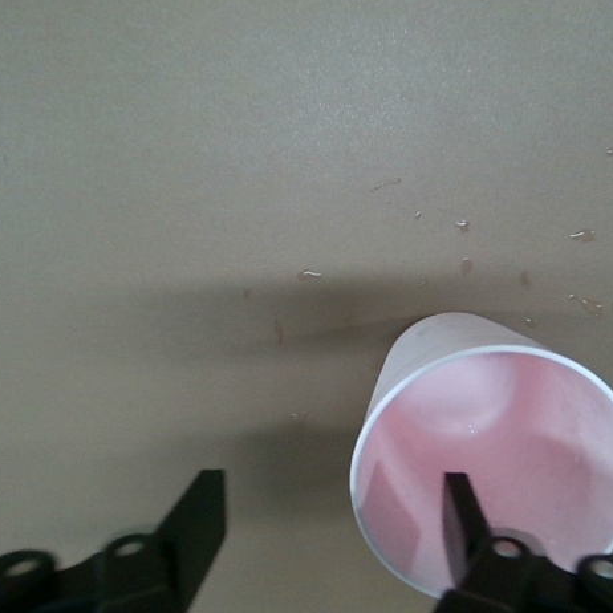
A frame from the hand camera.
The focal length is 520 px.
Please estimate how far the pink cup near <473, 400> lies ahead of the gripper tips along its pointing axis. 0.054 meters
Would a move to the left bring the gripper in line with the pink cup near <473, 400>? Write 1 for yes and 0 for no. 0
